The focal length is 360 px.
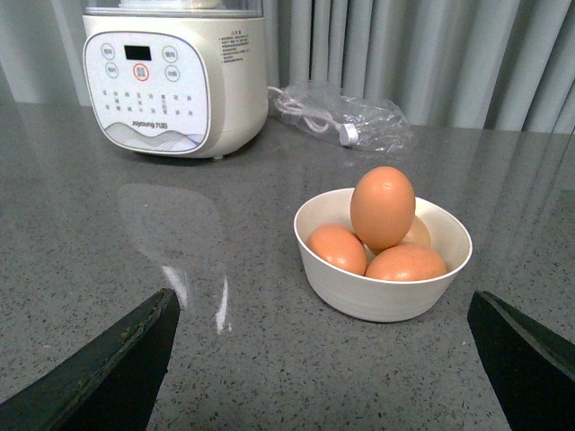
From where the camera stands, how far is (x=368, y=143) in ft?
1.666

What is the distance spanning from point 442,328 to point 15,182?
46.1 centimetres

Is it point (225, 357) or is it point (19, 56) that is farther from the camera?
point (19, 56)

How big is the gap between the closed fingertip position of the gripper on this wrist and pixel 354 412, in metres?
0.111

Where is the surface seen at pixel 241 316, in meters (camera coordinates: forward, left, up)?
(0.234, 0.031, -0.063)

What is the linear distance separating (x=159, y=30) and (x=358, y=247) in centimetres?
29.9

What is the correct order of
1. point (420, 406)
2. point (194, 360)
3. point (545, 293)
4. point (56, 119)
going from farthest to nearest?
1. point (56, 119)
2. point (545, 293)
3. point (194, 360)
4. point (420, 406)

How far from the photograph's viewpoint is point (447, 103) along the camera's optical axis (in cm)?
64.1

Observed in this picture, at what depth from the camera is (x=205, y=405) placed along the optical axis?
181 mm

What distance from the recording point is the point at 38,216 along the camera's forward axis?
34.0 centimetres

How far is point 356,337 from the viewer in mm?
220

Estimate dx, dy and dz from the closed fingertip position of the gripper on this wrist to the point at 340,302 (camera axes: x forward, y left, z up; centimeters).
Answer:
(12.6, -2.6, -2.9)

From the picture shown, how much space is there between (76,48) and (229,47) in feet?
1.433

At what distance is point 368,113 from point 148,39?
300 mm

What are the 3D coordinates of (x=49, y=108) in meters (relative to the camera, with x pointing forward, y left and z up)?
(0.711, 0.479, 0.225)

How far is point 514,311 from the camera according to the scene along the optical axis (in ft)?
0.290

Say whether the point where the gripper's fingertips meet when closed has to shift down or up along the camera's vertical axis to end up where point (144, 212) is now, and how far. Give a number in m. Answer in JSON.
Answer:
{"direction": "up", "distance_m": 0.030}

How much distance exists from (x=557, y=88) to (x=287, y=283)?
0.610 meters

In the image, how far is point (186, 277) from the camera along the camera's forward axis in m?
0.268

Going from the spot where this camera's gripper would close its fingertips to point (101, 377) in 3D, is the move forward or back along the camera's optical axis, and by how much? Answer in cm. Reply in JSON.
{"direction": "back", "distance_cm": 3.3}

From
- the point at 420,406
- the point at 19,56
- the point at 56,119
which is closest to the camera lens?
the point at 420,406

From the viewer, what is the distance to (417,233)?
0.256 meters

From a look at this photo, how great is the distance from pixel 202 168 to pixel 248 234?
168 millimetres

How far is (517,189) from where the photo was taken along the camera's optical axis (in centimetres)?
41.7

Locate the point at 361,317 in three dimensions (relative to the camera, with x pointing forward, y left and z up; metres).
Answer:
(0.228, -0.047, -0.062)

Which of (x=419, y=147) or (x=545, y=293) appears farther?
(x=419, y=147)

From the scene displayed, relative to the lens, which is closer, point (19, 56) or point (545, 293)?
point (545, 293)
